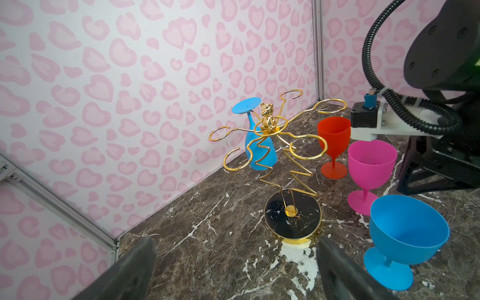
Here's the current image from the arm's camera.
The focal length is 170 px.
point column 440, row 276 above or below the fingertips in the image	below
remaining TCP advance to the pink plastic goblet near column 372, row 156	28.1 centimetres
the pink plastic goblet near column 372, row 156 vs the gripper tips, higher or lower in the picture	higher
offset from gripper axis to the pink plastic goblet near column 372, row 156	33.2 centimetres right / 10.3 centimetres down
